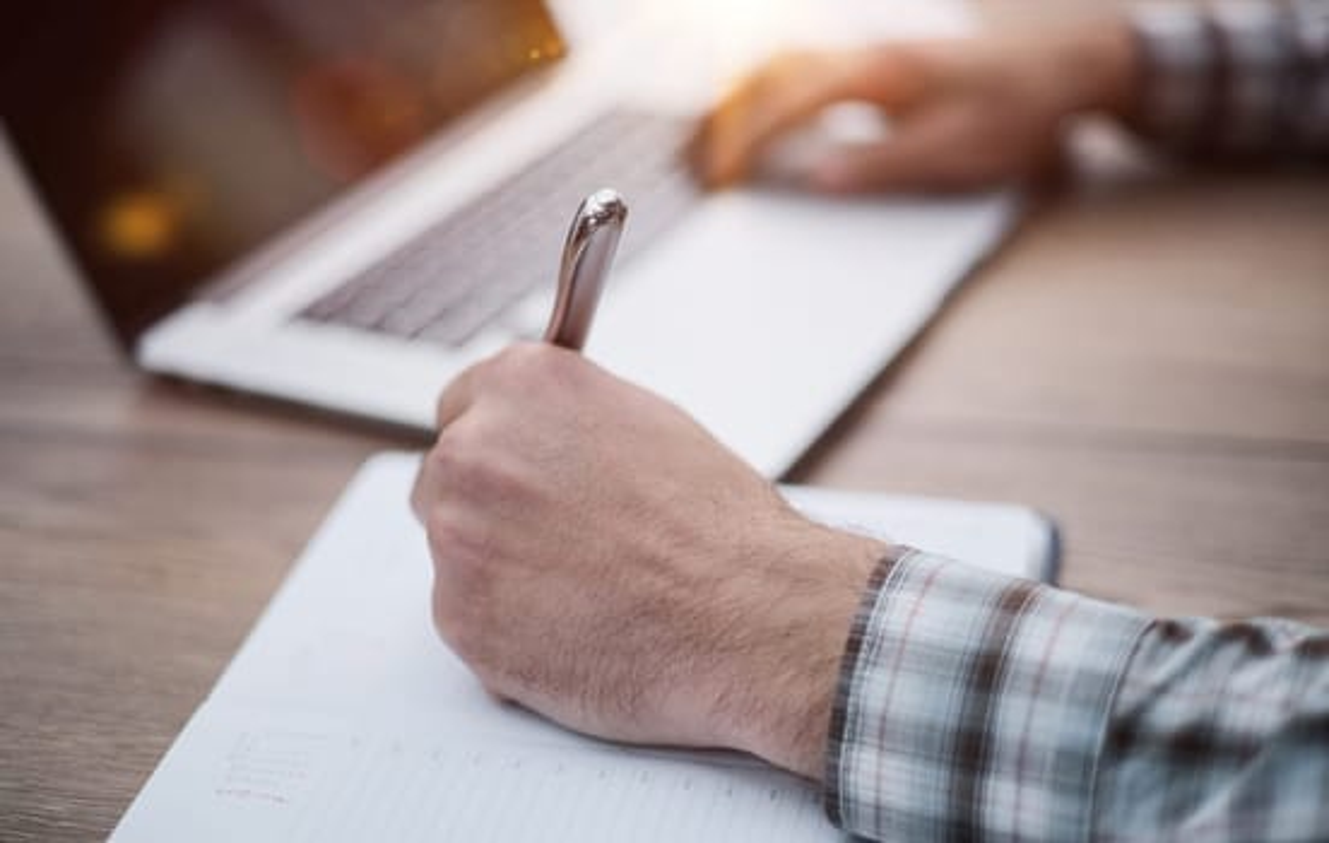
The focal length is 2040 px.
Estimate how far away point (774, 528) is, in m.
0.565
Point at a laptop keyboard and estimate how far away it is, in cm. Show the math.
Location: (516, 237)
Edges: (309, 319), (689, 131)
Size in the image = √((689 - 309)² + (319 - 131)²) = 424 px
Physical size ≈ 16.0 cm
Distance from the camera = focal length × physical size / size in the image = 2040 × 16.0 / 424 = 77.0 cm
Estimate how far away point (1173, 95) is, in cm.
84.3
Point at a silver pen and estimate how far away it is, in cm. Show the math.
Location: (586, 268)
Edges: (562, 345), (610, 191)
Size in the image = √((610 - 562)² + (345 - 191)²) = 161 px
Physical size ≈ 4.5 cm
Distance from the camera = focal length × physical size / size in the image = 2040 × 4.5 / 161 = 57.0 cm
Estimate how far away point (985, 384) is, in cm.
70.3
